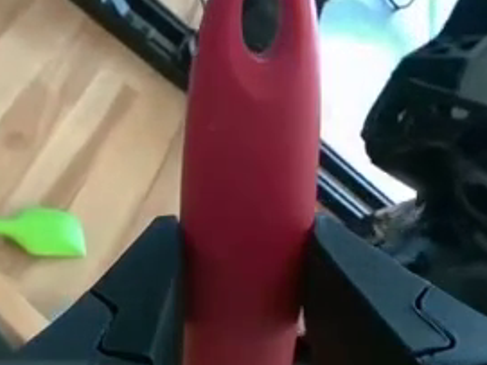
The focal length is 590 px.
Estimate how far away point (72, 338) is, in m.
0.063
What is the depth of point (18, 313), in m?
0.390
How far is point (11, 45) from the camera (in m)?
0.524
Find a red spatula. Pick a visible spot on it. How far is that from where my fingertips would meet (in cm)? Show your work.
Where the fingertips would meet: at (252, 248), depth ≈ 10.9 cm
Red spatula: at (254, 90), depth ≈ 8.8 cm
Ahead = object depth − fingertip depth = 8.8 − 10.9 = -2.1 cm
Right of the fingertips ≈ -0.2 cm
Down from the fingertips ≈ -2.7 cm
Straight-line distance = √(ahead² + right² + down²) = √((-2.1)² + (-0.2)² + (-2.7)²) = 3.4 cm
